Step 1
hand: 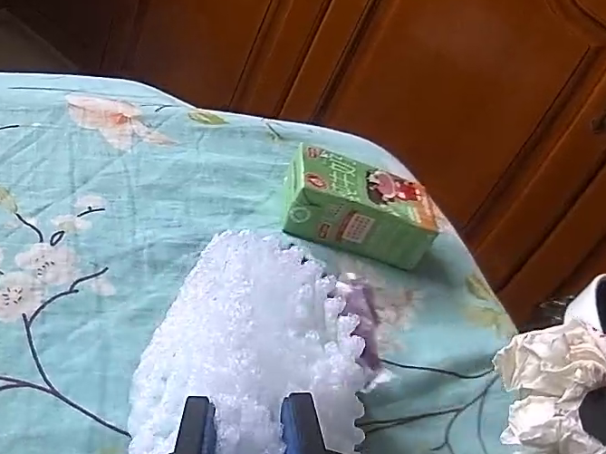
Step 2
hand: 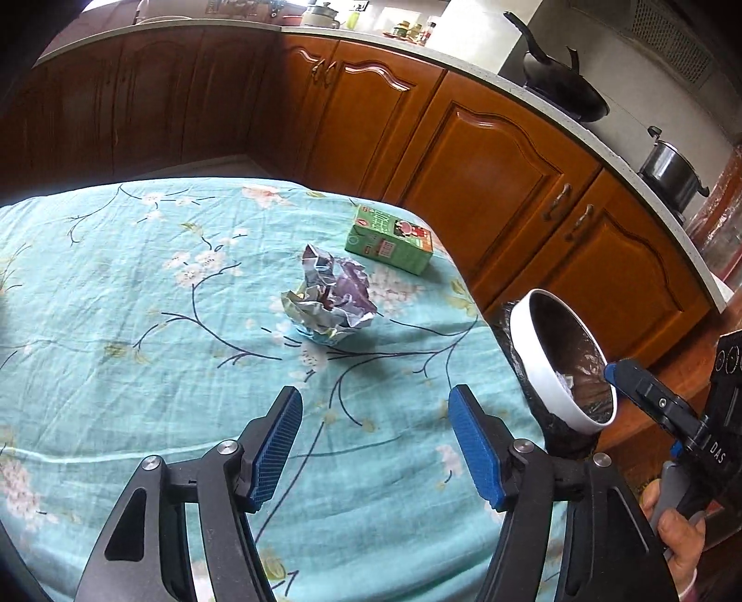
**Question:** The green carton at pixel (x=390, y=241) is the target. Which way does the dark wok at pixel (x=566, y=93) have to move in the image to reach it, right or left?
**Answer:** Left

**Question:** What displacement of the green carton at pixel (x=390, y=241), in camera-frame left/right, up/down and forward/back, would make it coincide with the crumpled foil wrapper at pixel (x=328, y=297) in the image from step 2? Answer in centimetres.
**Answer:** 4.7 cm to the left, 5.8 cm down, 9.0 cm back

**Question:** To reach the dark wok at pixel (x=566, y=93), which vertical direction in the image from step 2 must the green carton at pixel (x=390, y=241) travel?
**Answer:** Up

